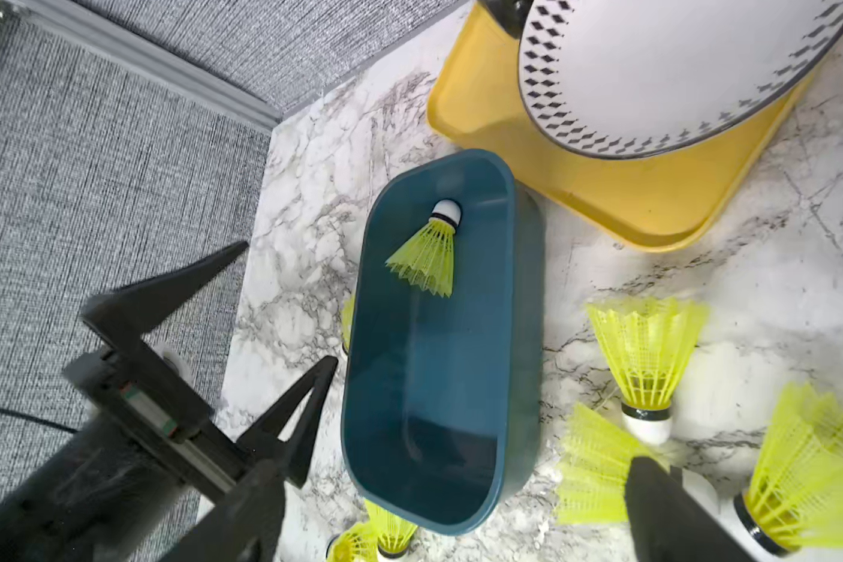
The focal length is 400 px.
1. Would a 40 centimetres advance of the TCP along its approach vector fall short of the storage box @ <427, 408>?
Nope
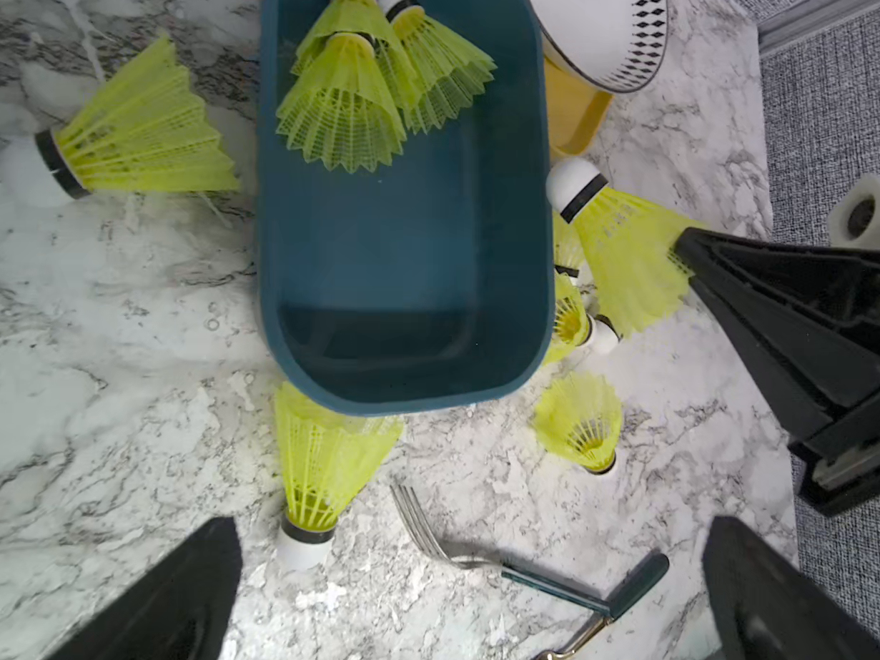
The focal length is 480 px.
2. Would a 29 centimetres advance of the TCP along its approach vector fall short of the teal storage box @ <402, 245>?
Nope
